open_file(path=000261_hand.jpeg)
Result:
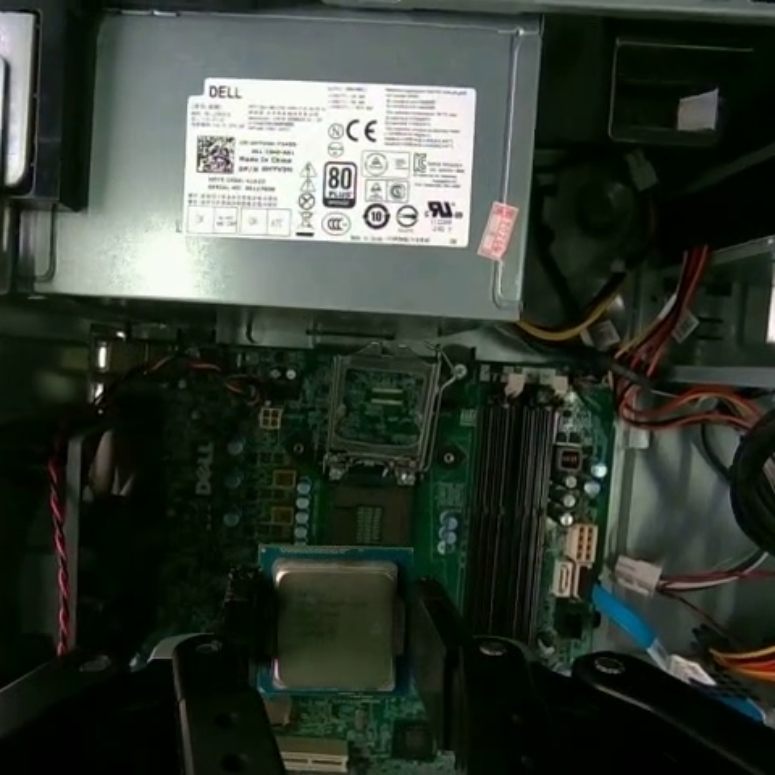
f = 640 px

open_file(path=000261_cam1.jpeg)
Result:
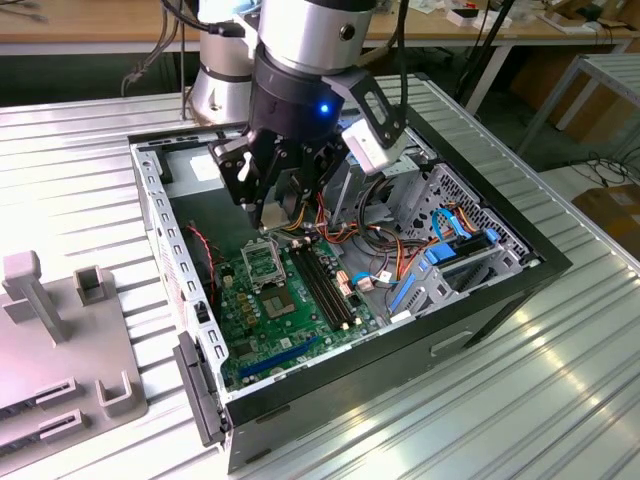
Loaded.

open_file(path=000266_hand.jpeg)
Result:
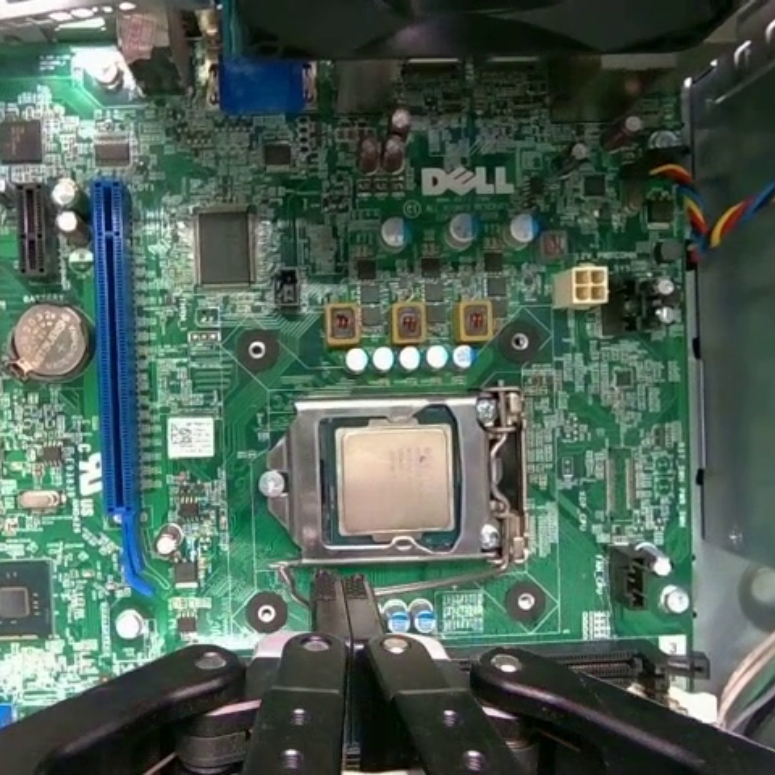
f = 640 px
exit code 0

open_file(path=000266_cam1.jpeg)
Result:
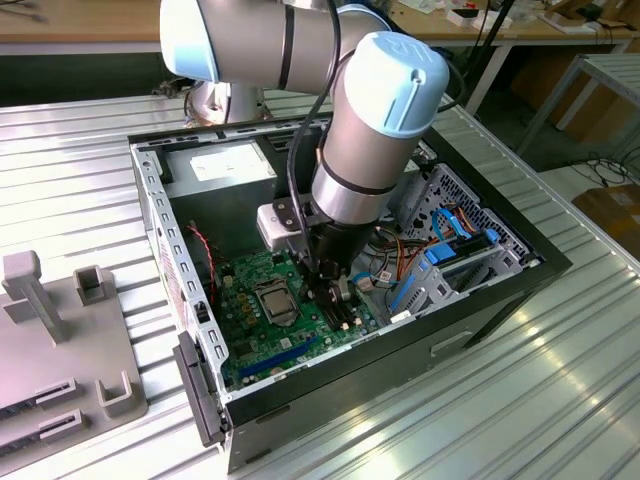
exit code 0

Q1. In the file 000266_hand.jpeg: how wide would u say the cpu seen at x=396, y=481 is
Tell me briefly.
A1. For the cpu seen at x=396, y=481, the width is 32 millimeters.

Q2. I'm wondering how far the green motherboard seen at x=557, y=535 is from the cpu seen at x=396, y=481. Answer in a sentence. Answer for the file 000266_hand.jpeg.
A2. The estimated distance from the green motherboard seen at x=557, y=535 to the cpu seen at x=396, y=481 is 51 millimeters.

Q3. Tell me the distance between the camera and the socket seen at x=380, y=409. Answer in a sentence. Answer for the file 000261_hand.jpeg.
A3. Looking through the camera, the socket seen at x=380, y=409 is about 317 millimeters away.

